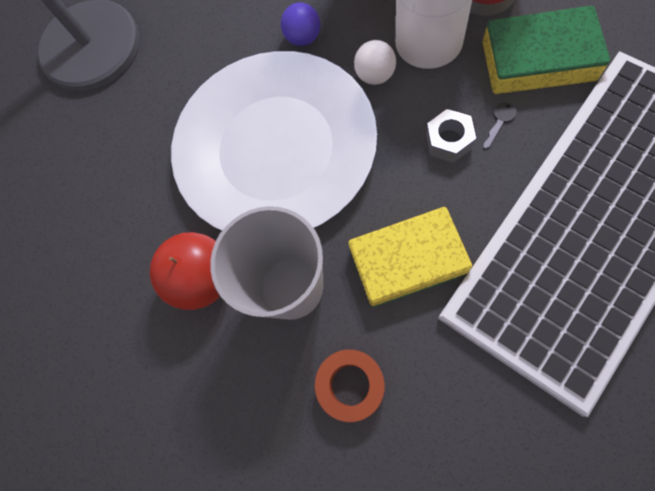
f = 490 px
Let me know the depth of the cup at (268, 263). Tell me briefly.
43.3 cm from the camera.
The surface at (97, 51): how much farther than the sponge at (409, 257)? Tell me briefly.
My estimate is 11.7 cm.
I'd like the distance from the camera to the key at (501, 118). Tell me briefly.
Depth: 45.8 cm.
